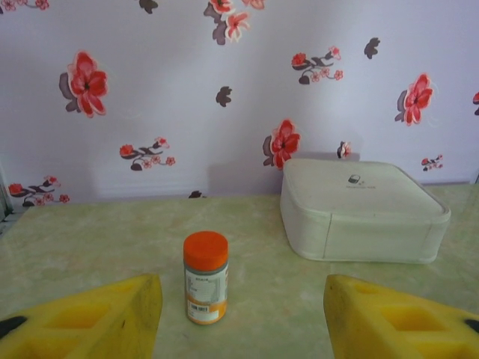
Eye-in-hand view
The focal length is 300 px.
<question>Of the left or right border of the picture, which does the case at <348, 209> sit away from?
Options: left | right</question>
<answer>left</answer>
<question>Taking x to grow rightward, would the offset dx = x_centre - x_object for the case at <348, 209> be negative or positive?
Options: negative | positive</question>
<answer>negative</answer>
